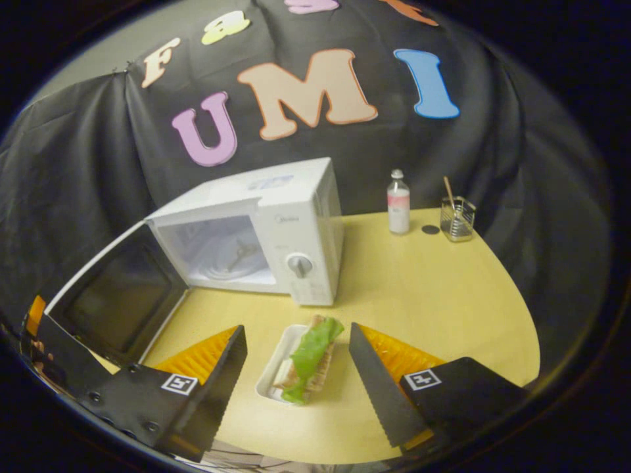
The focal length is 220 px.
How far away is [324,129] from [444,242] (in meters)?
0.489

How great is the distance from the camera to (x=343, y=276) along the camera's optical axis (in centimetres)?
45.8

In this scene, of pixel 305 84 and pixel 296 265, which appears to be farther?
pixel 305 84

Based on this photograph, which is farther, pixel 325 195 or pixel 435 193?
pixel 435 193

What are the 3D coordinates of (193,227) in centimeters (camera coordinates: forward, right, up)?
(53.9, -35.1, 3.1)

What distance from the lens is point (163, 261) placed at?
41.6 cm

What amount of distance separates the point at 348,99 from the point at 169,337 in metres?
0.842

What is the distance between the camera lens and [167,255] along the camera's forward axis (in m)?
0.428

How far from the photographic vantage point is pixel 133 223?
71.6 centimetres

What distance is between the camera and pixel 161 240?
1.334 ft

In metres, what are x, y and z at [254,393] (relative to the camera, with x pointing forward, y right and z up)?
(0.233, -0.088, -0.281)

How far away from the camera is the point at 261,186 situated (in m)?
0.365

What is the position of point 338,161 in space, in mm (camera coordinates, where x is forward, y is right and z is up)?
(610, 73, 261)

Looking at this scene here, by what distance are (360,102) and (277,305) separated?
637 millimetres

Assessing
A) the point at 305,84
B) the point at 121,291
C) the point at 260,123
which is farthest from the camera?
the point at 260,123

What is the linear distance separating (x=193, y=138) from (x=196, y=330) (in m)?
0.750

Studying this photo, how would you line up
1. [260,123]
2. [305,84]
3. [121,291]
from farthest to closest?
1. [260,123]
2. [305,84]
3. [121,291]

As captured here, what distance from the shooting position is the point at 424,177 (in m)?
0.583

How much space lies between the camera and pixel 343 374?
253 millimetres

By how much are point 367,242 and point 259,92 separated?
24.23 inches

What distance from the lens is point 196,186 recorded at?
0.769 metres

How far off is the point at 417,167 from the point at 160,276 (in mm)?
791
